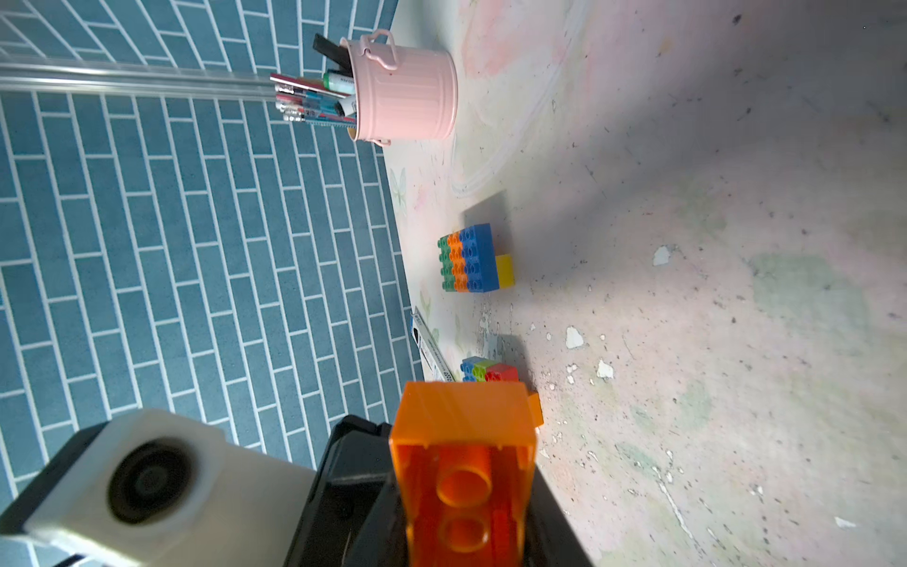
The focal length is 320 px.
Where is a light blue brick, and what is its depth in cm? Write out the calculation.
Position in the image: (225, 327)
Endpoints: (222, 315), (235, 378)
Size in the image = sqrt((235 - 222)**2 + (378 - 315)**2) = 64 px
Physical size ~ 13.5 cm
Distance from the camera = focal length * physical size / size in the image = 320 * 13.5 / 64 = 67.5 cm
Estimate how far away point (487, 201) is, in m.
0.364
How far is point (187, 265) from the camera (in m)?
0.670
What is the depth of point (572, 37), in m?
0.227
